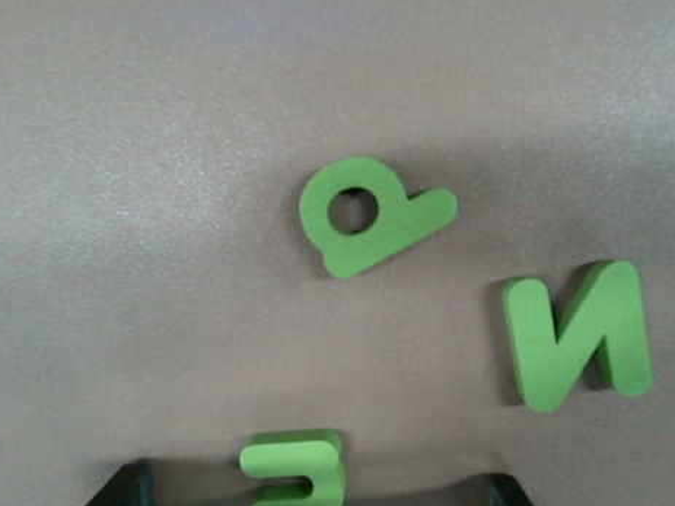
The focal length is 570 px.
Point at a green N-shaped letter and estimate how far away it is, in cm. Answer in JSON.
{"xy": [604, 320], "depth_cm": 12.7}
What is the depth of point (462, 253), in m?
0.134
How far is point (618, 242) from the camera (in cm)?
13.2
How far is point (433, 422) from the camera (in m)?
0.140
